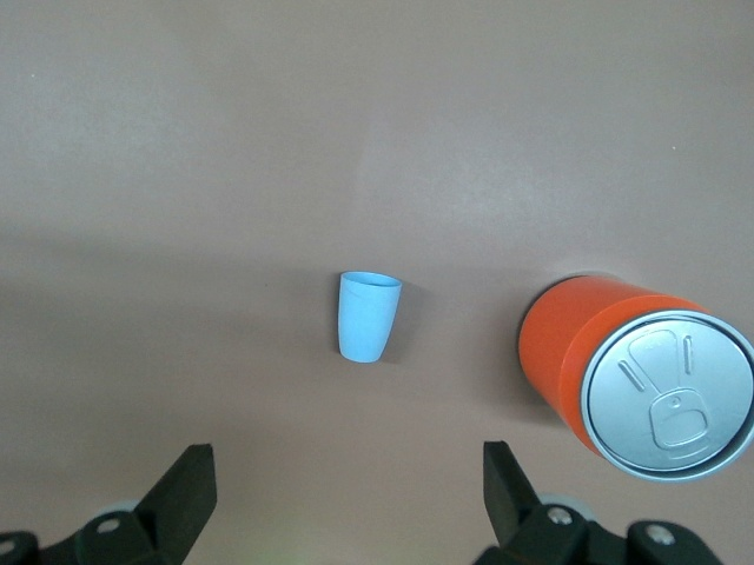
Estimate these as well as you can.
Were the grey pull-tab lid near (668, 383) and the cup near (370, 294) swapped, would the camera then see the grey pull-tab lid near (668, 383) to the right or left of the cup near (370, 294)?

left

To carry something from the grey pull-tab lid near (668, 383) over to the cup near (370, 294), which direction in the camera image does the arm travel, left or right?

left

